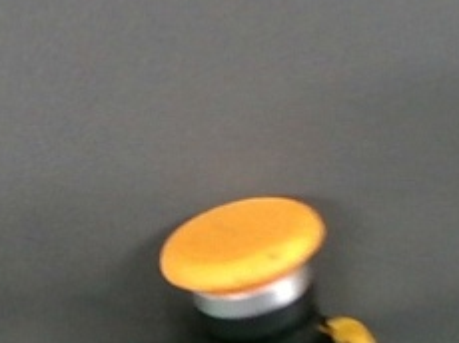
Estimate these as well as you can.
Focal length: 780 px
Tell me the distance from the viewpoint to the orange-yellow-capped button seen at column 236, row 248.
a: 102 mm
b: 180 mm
b
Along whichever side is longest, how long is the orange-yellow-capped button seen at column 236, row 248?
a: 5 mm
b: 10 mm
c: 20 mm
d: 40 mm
d
